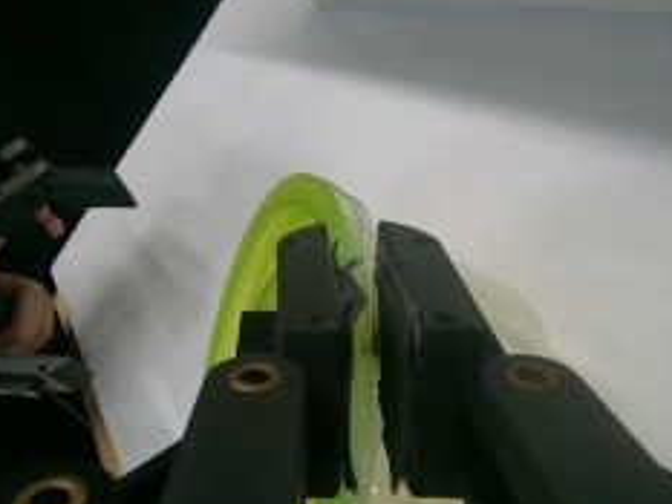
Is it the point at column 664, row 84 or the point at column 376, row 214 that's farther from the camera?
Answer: That's the point at column 376, row 214.
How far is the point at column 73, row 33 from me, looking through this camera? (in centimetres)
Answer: 109.6cm from the camera.
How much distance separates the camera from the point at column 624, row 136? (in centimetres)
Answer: I'd estimate 18.7cm.
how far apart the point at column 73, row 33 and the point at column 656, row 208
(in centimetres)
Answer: It's about 114.7cm.
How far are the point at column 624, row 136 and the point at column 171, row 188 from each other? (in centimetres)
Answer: About 28.2cm apart.
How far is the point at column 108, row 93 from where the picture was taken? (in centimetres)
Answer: About 117.1cm.
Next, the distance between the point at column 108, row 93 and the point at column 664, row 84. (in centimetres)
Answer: That's roughly 114.9cm.
